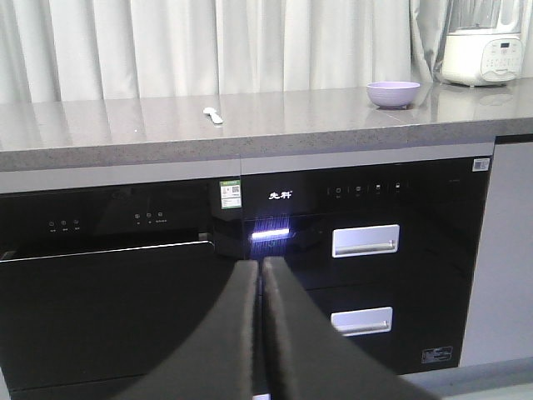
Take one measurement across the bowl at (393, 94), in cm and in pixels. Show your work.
Physical size ≈ 11.4 cm
Edges: (368, 94), (415, 94)
Apparent size = 415 − 368 = 47 px
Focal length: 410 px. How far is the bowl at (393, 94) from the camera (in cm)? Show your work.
Distance = focal length × physical size / apparent size = 410 × 11.4 / 47 = 99.4 cm
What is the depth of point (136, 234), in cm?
92.0
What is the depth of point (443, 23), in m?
1.492
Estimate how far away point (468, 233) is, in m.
1.033
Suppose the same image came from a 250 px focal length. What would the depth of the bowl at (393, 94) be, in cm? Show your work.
Distance = focal length × physical size / apparent size = 250 × 11.4 / 47 = 60.6 cm
